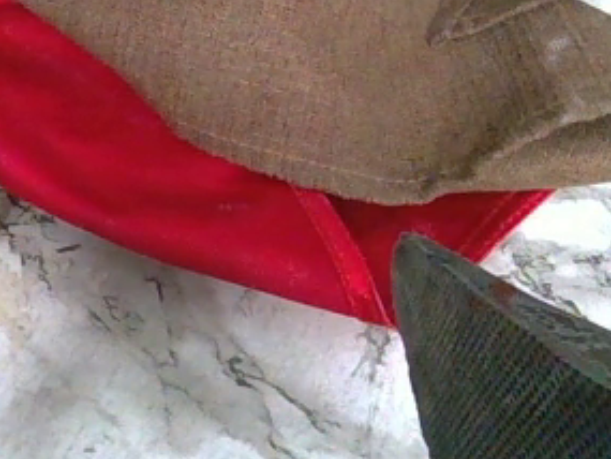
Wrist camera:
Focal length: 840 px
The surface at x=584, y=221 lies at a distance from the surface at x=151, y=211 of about 13.5 centimetres.
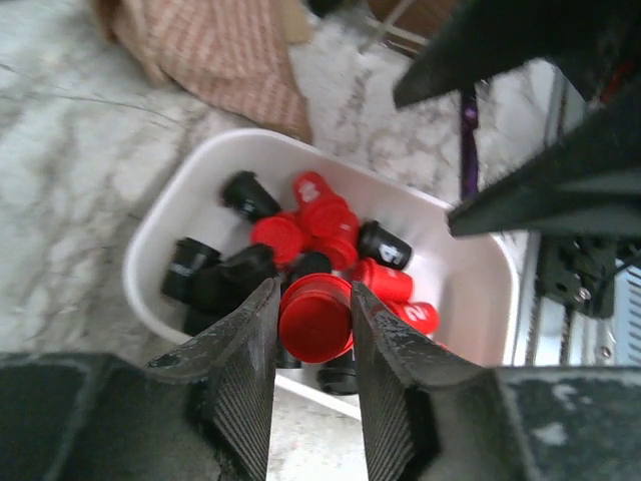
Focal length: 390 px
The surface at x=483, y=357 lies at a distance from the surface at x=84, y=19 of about 48.1 centimetres.
